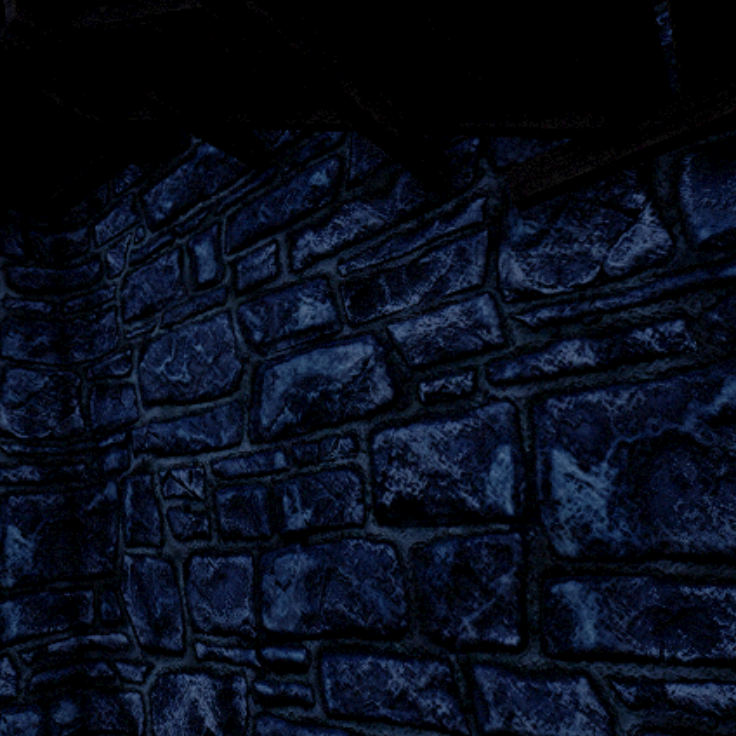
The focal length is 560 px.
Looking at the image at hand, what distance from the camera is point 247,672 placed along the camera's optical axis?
3624mm

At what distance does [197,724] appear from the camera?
12.5ft

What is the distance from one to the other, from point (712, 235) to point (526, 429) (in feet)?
3.71

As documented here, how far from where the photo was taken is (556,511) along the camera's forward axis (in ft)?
8.91

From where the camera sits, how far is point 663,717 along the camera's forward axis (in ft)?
7.82

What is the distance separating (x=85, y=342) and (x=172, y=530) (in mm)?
2087

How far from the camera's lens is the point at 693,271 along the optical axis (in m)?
2.55

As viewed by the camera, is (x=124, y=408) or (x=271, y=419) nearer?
(x=271, y=419)

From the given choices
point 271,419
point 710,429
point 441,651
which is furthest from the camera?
point 271,419

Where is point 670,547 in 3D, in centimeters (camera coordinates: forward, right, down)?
(245, 129, 78)

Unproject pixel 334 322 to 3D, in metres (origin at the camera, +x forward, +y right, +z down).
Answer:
(3.55, -0.23, -0.28)

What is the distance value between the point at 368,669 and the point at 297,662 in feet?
1.79

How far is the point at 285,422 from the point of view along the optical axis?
368 cm

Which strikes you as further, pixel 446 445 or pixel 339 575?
pixel 339 575

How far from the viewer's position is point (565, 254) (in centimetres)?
285

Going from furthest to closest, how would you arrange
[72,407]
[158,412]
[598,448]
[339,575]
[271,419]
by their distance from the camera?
1. [72,407]
2. [158,412]
3. [271,419]
4. [339,575]
5. [598,448]

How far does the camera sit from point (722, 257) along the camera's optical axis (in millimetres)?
2502

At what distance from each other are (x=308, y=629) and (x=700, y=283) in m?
2.83

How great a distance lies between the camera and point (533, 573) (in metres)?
2.73

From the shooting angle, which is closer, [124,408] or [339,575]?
[339,575]

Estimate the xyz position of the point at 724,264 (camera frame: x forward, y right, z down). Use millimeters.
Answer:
(2494, 1471, -418)

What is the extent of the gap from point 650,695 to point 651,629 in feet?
0.93

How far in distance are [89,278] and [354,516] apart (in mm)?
3642
